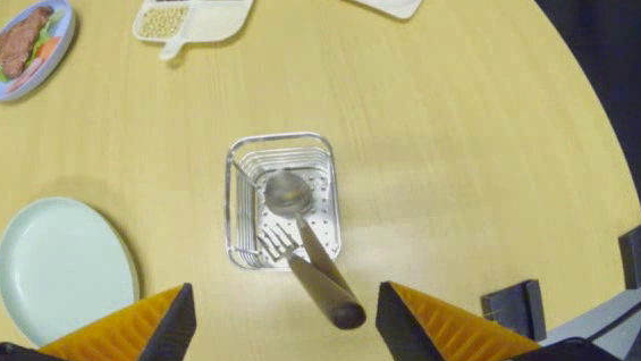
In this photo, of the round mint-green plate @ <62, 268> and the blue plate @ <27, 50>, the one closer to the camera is the round mint-green plate.
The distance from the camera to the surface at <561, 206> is 12.3 in.
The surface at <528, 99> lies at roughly 13.7 in from the camera.
